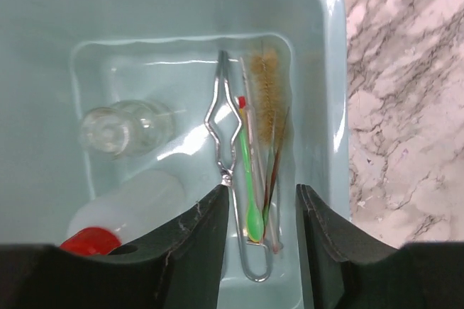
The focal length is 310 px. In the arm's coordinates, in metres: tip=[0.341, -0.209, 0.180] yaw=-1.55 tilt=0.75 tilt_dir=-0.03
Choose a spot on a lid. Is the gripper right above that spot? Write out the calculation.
Lid: at (95, 240)
Where the gripper would land: (263, 153)
Gap right in the image ≈ -0.103 m
Gap up in the image ≈ -0.038 m
Image right, in the arm's axes = (cos(yaw), sin(yaw)) = (cos(-1.55), sin(-1.55)) = (0.021, -1.000)
Image up, in the arm's axes = (-sin(yaw), cos(yaw)) = (1.000, 0.021)
Move = gap right × image right + gap up × image up = -0.103 × (0.021, -1.000) + (-0.038) × (1.000, 0.021) = (-0.040, 0.102) m
Goal = tip + move = (0.341, -0.209) + (-0.040, 0.102) = (0.301, -0.107) m
Length of the move = √((-0.040)² + 0.102²) = 0.110 m
Lined up (within 0.02 m)? 0.110 ≥ 0.02, so no
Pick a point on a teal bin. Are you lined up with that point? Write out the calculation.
Teal bin: at (91, 42)
Where the gripper would land: (263, 153)
Gap right in the image ≈ -0.137 m
Gap up in the image ≈ 0.096 m
Image right, in the arm's axes = (cos(yaw), sin(yaw)) = (cos(-1.55), sin(-1.55)) = (0.021, -1.000)
Image up, in the arm's axes = (-sin(yaw), cos(yaw)) = (1.000, 0.021)
Move = gap right × image right + gap up × image up = -0.137 × (0.021, -1.000) + 0.096 × (1.000, 0.021) = (0.093, 0.139) m
Goal = tip + move = (0.341, -0.209) + (0.093, 0.139) = (0.434, -0.070) m
Length of the move = √(0.093² + 0.139²) = 0.167 m
Lined up (within 0.02 m)? 0.167 ≥ 0.02, so no
